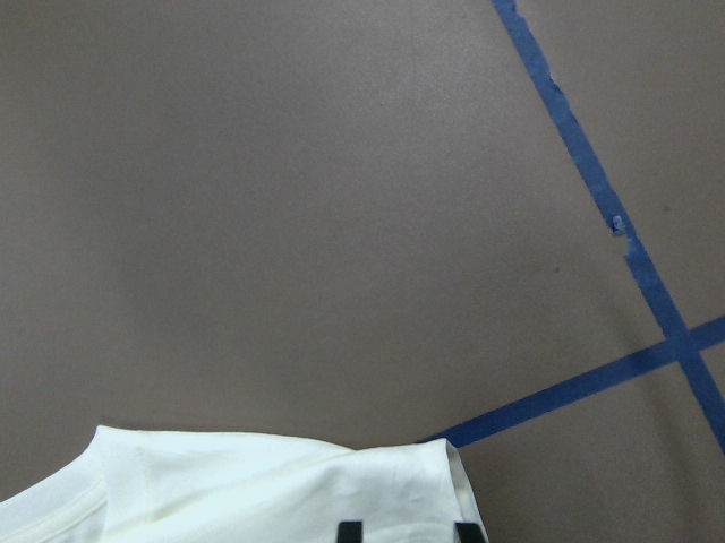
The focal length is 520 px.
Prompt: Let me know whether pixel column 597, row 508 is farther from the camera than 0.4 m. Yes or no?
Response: No

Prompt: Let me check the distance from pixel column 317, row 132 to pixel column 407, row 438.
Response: ~0.158 m

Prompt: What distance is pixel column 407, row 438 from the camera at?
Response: ~0.246 m

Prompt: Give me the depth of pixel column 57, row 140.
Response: ~0.297 m

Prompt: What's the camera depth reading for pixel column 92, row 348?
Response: ~0.280 m

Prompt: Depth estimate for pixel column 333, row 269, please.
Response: ~0.261 m

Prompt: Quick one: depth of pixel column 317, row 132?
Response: ~0.270 m

